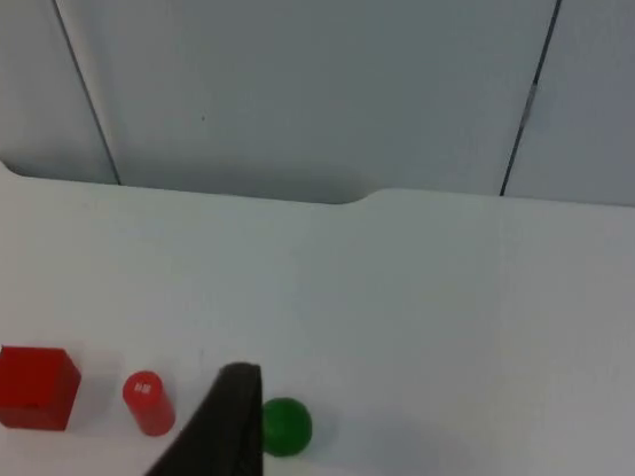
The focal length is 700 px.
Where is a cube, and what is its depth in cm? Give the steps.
Location: (32, 388)
Opposite edges: (29, 428), (33, 348)
Size in the image = sqrt((33 - 29)**2 + (428 - 348)**2) = 80 px
Physical size ~ 6.3 cm
Depth = focal length * physical size / size in the image = 700 * 6.3 / 80 = 55.1 cm
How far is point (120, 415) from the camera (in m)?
0.56
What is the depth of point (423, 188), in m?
0.70
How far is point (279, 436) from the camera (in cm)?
51.3
